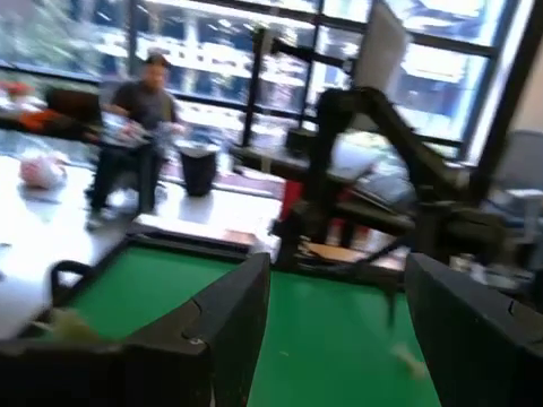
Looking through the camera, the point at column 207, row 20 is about 3169 millimeters away.
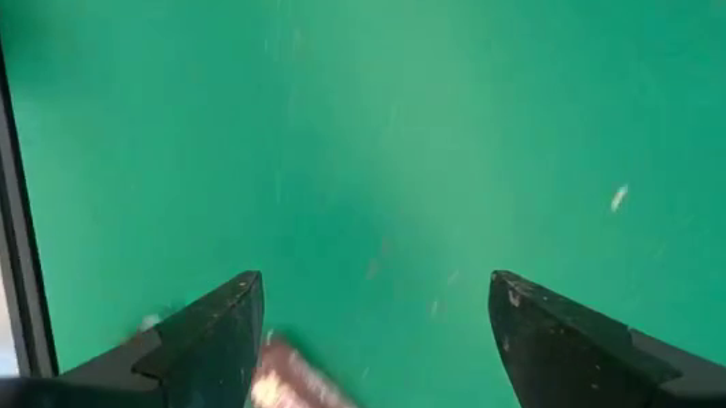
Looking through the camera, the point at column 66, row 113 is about 264 millimeters away.
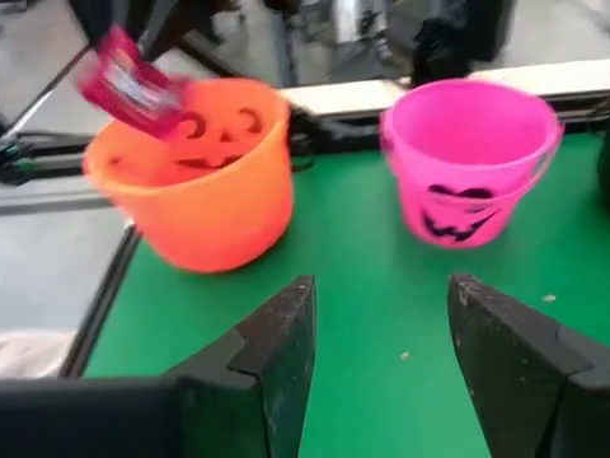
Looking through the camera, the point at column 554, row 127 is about 331 millimeters away.
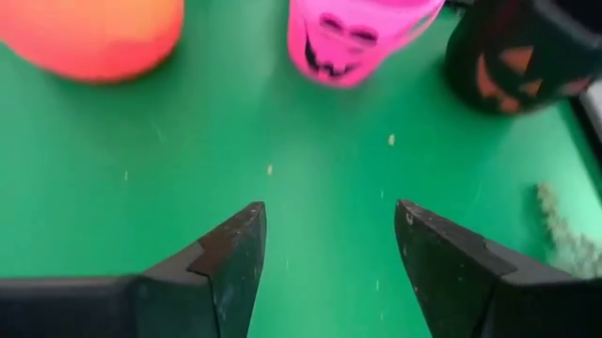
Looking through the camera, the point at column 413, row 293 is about 275 millimeters away.
